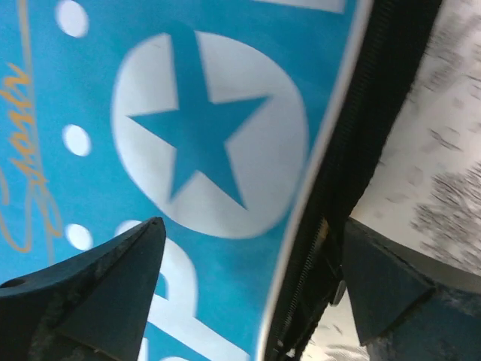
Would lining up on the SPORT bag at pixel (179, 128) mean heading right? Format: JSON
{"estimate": false}
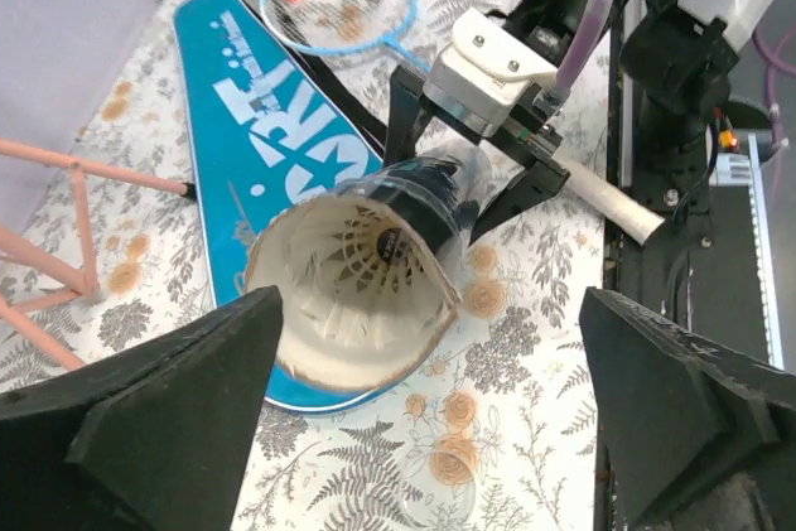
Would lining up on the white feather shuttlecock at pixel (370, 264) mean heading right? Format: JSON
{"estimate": false}
